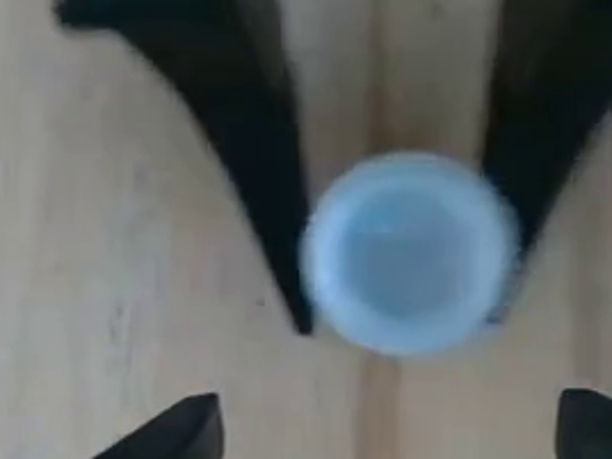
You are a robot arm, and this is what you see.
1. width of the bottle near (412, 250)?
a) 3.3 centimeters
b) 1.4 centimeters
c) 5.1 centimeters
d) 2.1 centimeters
a
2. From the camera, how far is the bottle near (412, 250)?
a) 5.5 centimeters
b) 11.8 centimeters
b
